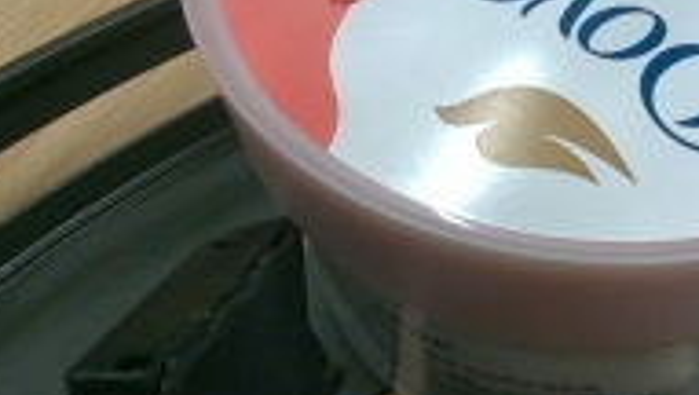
Compute the depth of point x=294, y=118 in camera coordinates. I need it in mm. Reply in plain English.

Relative to the camera, point x=294, y=118 sits at a depth of 83 millimetres.

Is the round Dove tub at x=598, y=82 more than 37 millimetres from where the picture was taken? (Y/N)

Y

For this image, determine the depth of point x=96, y=374. I need it in mm. Reply in plain English.

Point x=96, y=374 is at a depth of 67 millimetres.

How much distance separates the camera from point x=532, y=287? I need it in mm. Reply in plain English.

From the viewpoint of this photo, point x=532, y=287 is 74 millimetres away.

Estimate depth: point x=580, y=115. I need it in mm. Reply in plain English.

Point x=580, y=115 appears at a camera distance of 77 millimetres.

